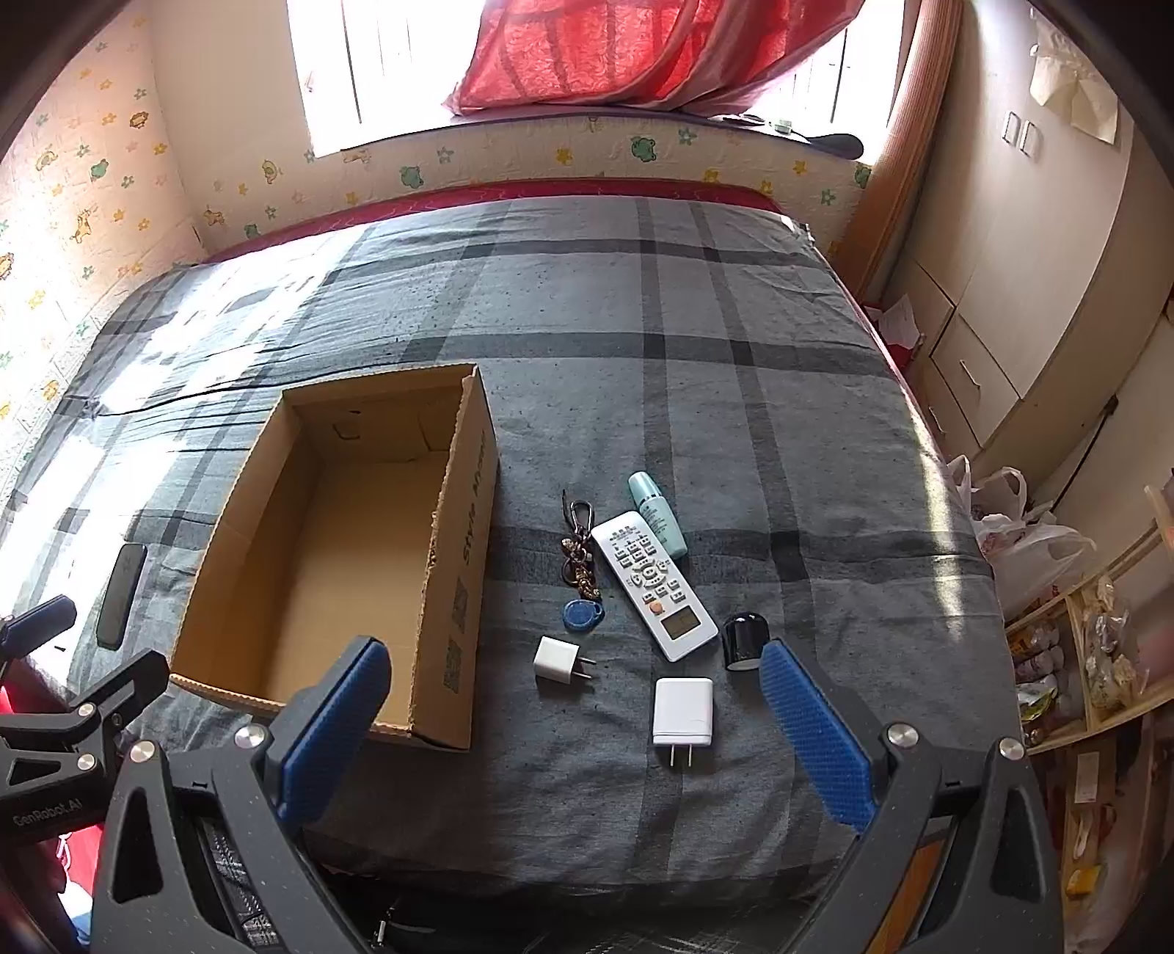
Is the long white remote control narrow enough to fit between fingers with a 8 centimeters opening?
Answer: yes
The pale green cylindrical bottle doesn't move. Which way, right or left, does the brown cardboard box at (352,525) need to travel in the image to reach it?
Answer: right
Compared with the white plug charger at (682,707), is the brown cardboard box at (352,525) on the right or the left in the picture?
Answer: left
